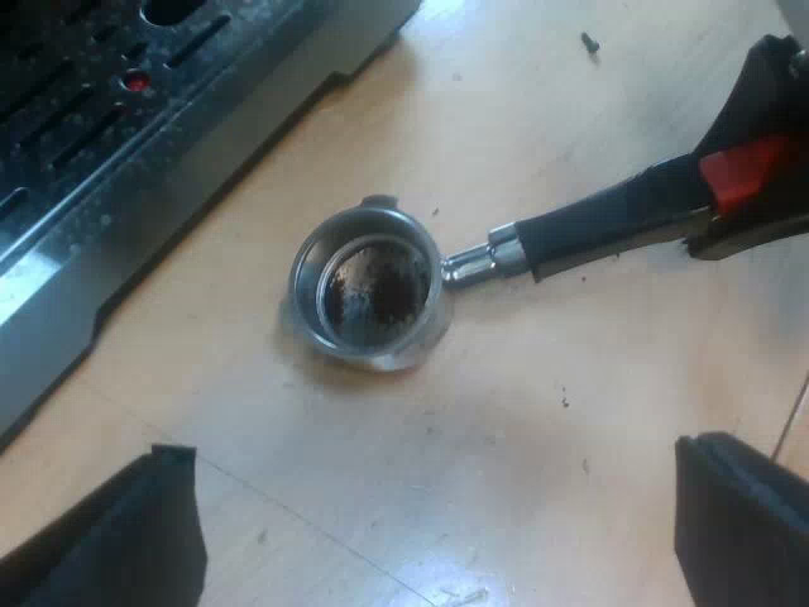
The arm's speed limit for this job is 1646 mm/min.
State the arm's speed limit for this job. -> The arm's speed limit is 1646 mm/min.
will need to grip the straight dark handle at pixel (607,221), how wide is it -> About 0.024 metres across.
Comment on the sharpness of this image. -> The image is somewhat soft and hazy, with little fine detail.
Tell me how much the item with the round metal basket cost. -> Can't tell from the photo.
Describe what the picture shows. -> A metal portafilter with a black handle rests on a pale wooden surface beside a slotted drip tray, with dark specks scattered around and black gripper parts at the edges.
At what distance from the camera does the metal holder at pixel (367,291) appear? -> I'd say 0.316 metres.
